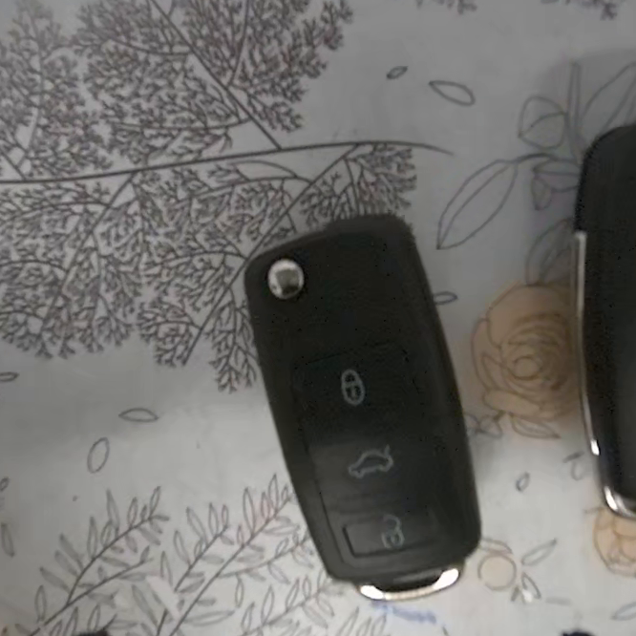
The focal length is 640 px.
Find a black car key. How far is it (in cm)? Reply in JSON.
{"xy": [355, 368], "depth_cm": 11.5}
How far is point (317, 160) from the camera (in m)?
0.127
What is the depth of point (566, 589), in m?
0.135
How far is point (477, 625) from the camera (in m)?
0.137
